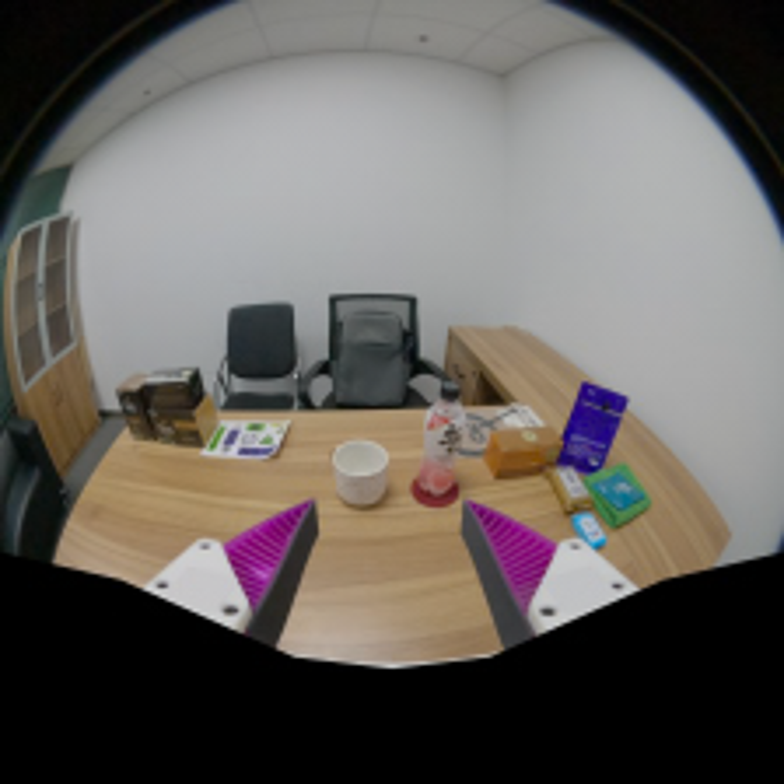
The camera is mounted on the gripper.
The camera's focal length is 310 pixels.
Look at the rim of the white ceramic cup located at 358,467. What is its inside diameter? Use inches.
3 inches

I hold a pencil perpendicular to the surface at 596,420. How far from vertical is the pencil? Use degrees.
80 deg

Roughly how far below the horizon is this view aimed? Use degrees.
29 deg

